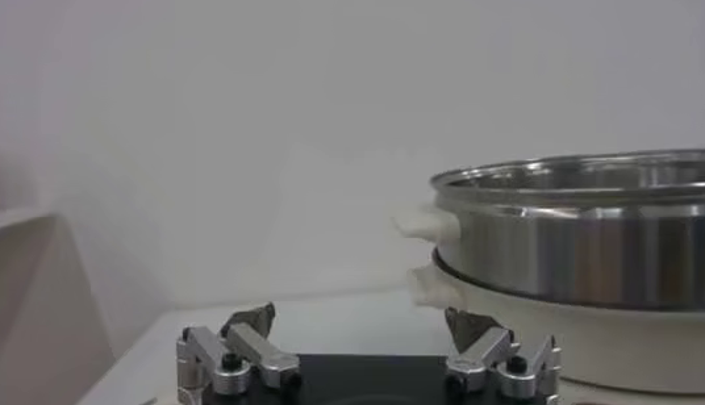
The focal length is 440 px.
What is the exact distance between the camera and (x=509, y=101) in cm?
74.9

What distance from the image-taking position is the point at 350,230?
76.3 centimetres

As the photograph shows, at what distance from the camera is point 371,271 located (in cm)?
77.2

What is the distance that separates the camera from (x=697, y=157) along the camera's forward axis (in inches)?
17.31

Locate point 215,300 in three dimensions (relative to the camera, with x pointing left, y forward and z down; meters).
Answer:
(0.246, 0.764, 0.175)

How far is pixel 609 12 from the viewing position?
735 millimetres

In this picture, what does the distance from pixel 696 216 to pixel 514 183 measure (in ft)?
0.805

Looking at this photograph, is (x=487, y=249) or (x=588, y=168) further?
(x=588, y=168)

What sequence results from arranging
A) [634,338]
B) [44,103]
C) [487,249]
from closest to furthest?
[634,338], [487,249], [44,103]

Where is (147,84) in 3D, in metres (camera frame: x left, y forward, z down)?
(0.341, 0.718, -0.196)

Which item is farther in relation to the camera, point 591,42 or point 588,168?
point 591,42

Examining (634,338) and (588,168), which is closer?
(634,338)

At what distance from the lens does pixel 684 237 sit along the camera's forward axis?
0.246 m

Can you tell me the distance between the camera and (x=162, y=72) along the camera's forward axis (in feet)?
2.352

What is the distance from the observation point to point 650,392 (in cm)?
26.8

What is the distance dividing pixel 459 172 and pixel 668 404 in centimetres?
27.8

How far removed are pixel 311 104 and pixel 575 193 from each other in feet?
1.738

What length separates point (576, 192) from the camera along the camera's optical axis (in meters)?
0.276

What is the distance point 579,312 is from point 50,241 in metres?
0.818

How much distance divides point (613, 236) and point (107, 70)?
76.0cm

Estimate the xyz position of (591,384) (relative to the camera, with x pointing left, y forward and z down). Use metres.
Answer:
(-0.156, 0.282, 0.119)

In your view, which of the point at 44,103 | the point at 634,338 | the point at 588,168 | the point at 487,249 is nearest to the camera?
the point at 634,338

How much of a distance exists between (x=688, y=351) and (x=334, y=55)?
0.620 m
